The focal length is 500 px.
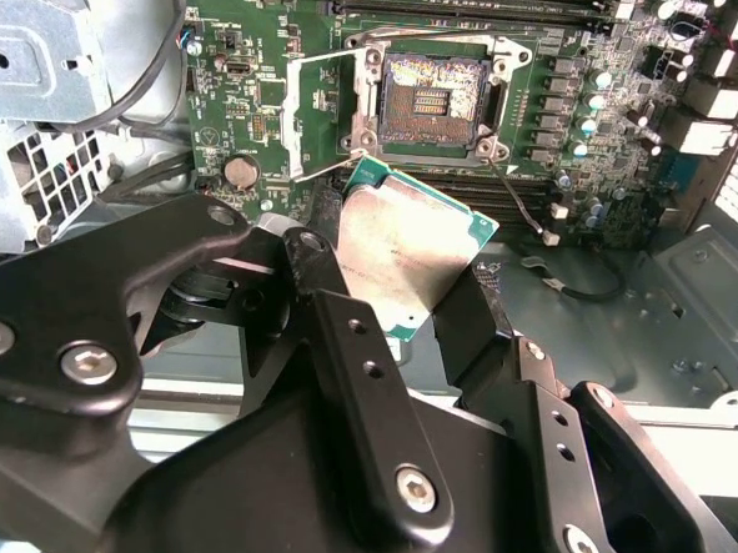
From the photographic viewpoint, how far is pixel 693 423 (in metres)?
0.220

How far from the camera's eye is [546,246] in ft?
1.117

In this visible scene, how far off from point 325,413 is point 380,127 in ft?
0.793

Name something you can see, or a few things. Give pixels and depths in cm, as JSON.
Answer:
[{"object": "cpu cover", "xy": [294, 120], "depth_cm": 29.4}]

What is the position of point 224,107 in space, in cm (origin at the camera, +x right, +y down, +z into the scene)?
(-8.6, -10.0, 29.0)

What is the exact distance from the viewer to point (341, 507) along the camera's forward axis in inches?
2.55

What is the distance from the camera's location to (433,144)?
0.981ft

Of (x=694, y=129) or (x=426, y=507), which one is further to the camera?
(x=694, y=129)

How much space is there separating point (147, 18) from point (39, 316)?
264 millimetres

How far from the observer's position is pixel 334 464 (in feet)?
0.231

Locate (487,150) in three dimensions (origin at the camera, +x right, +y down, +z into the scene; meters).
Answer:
(0.072, -0.076, 0.299)

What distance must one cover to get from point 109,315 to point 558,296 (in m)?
0.277

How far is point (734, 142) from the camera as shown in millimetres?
266

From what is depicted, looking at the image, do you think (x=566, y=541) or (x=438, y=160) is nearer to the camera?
(x=566, y=541)

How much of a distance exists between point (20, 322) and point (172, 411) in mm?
170

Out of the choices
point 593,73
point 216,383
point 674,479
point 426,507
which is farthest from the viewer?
point 593,73

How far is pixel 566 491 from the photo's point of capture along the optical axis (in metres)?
0.077

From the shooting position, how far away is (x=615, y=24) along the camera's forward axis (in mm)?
260
